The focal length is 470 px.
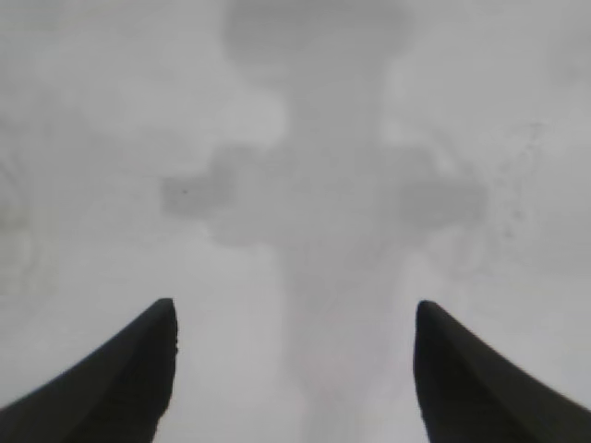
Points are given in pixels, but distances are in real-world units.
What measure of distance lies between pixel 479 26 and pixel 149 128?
0.589 ft

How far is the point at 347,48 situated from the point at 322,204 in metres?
0.083

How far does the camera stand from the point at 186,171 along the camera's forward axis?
10.44 inches

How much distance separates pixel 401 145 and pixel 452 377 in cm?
17.4

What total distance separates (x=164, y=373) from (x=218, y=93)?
17.6 cm

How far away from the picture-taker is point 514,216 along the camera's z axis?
261mm

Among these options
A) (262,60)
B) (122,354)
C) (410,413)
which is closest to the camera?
(122,354)

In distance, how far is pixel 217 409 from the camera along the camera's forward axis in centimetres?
30.0

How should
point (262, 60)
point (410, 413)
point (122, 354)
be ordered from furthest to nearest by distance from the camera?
point (410, 413) > point (262, 60) > point (122, 354)

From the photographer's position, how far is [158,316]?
109 millimetres

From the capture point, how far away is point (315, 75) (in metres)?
0.248

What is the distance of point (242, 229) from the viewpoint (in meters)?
0.271

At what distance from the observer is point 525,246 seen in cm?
26.5

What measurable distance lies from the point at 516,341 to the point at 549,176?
0.097 meters

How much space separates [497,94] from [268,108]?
119 millimetres

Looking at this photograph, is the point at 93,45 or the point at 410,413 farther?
the point at 410,413

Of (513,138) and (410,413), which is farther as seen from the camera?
(410,413)

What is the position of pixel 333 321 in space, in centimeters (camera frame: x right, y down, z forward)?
(2.1, 6.6, 28.2)

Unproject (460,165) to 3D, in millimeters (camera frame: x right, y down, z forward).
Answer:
(87, -25, 255)

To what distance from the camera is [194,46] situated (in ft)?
0.815

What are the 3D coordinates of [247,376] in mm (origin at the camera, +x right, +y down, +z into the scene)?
(-32, 102, 293)

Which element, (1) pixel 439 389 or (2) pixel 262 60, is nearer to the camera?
(1) pixel 439 389

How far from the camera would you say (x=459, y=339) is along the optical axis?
10.0 cm
